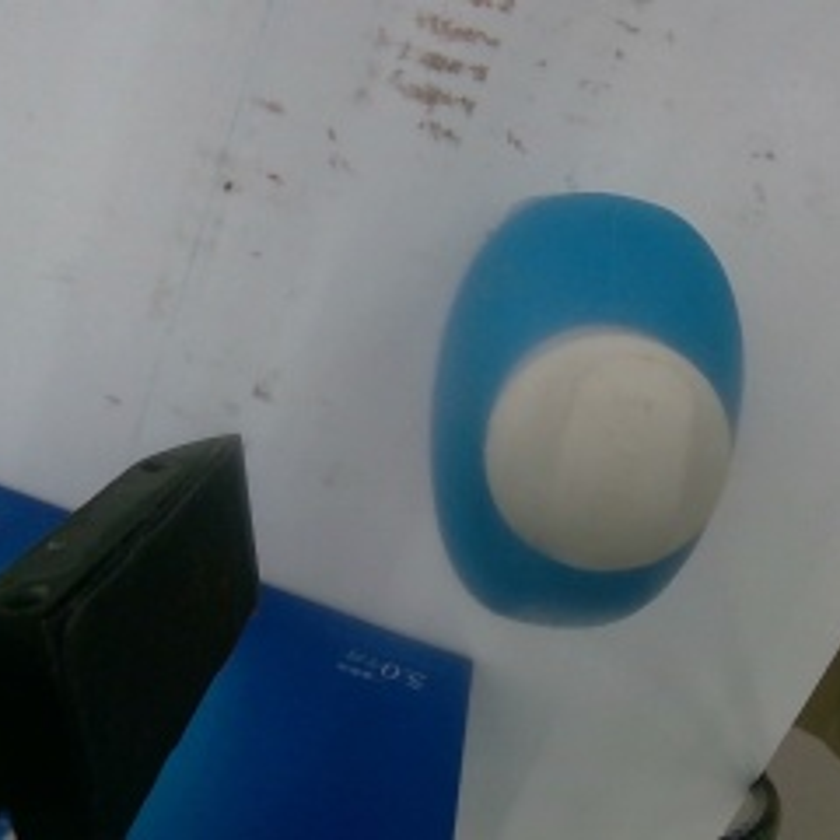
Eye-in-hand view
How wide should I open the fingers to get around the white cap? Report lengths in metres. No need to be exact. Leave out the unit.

0.03

